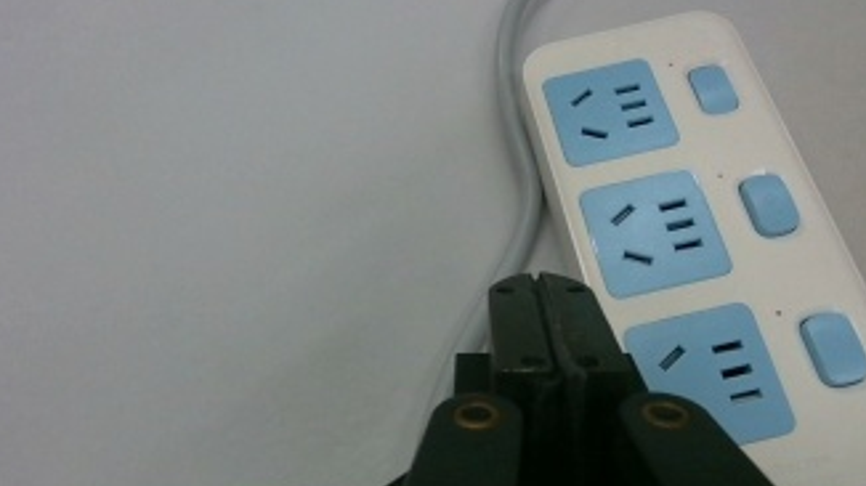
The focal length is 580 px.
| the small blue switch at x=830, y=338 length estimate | 1.8 centimeters |
